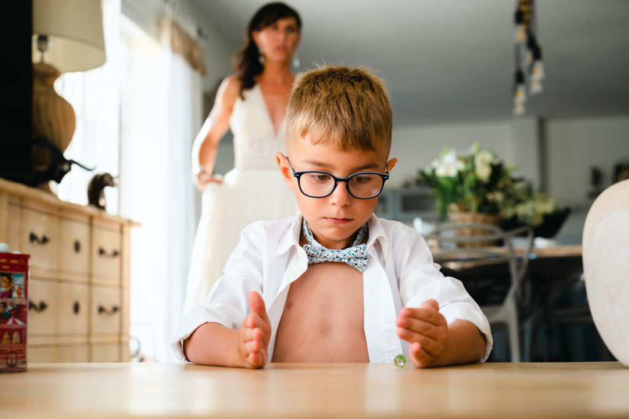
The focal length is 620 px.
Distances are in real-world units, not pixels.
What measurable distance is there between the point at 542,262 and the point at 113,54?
259cm

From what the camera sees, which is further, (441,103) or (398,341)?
(441,103)

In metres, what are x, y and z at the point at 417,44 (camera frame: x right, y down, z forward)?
(1.02, -1.64, 6.16)

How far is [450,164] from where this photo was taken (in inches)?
125

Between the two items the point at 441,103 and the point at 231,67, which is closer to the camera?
the point at 231,67

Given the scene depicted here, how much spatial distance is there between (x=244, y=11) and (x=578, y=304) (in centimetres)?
363

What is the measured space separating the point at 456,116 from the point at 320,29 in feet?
12.3

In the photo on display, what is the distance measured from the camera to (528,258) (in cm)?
278

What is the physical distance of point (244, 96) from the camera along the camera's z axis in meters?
2.80

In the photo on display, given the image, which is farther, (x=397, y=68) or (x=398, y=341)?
(x=397, y=68)

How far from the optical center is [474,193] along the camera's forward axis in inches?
122

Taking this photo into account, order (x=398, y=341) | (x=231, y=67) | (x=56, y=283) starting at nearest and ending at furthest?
(x=398, y=341) → (x=56, y=283) → (x=231, y=67)

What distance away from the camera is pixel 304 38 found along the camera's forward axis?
235 inches

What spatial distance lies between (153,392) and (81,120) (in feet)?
11.0

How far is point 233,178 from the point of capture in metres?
2.63

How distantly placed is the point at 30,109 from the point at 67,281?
56 cm

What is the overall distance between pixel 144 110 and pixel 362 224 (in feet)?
11.9

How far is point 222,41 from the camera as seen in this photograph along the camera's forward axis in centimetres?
586

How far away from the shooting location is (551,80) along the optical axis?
7316 millimetres

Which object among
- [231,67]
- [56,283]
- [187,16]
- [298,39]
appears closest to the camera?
[56,283]

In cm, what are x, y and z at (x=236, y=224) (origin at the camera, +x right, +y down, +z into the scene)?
(-32, 6, 252)

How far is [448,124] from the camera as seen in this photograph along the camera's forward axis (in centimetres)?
932

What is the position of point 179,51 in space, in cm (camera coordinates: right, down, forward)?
(-99, -116, 454)
